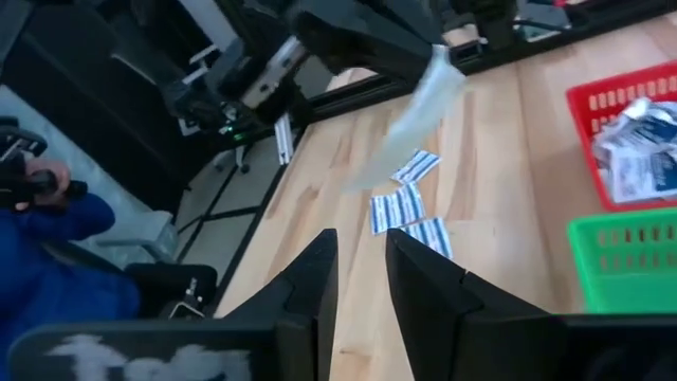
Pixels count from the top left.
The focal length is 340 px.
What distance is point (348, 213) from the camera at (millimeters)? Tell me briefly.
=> Looking through the camera, point (348, 213) is about 444mm away.
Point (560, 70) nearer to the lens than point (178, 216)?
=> yes
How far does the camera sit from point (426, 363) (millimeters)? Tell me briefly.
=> The camera depth at point (426, 363) is 74mm.
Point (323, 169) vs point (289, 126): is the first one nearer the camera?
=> yes
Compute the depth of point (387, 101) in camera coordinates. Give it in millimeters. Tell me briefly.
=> Point (387, 101) has a depth from the camera of 603mm.
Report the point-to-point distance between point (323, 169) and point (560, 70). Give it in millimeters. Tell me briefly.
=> The distance from point (323, 169) to point (560, 70) is 350mm.
